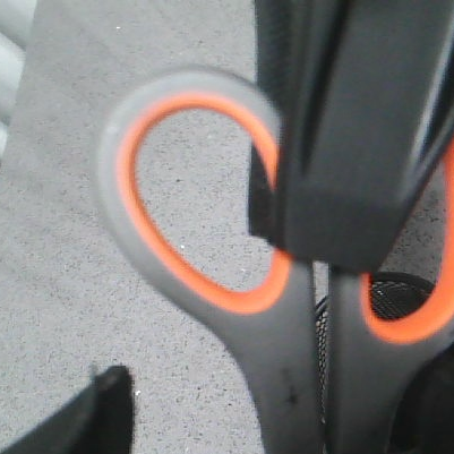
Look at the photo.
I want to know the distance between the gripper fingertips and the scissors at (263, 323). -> Approximately 2.7 cm.
